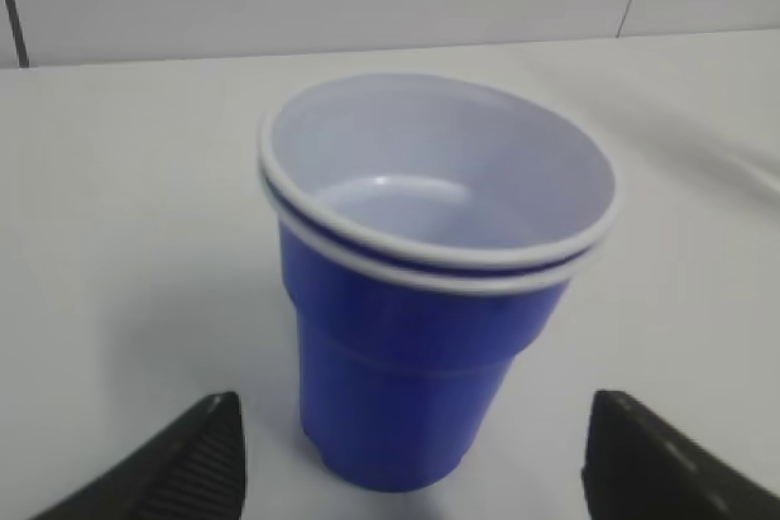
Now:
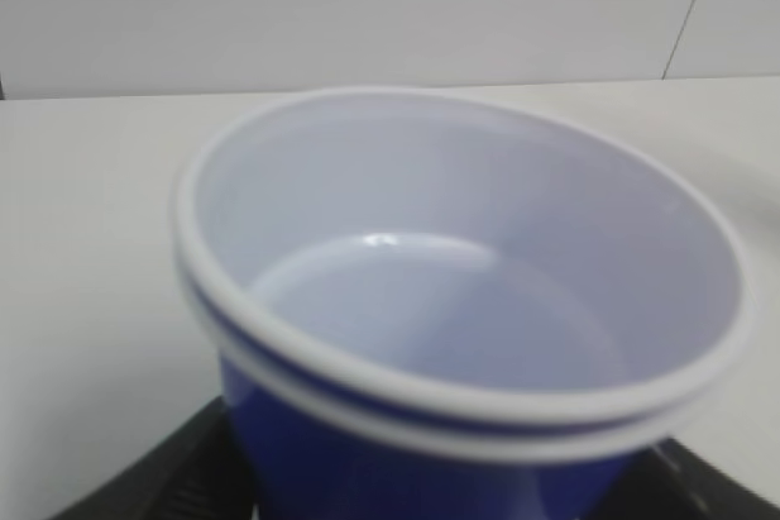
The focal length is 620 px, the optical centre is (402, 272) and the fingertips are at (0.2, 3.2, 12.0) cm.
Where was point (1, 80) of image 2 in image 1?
[26, 48]
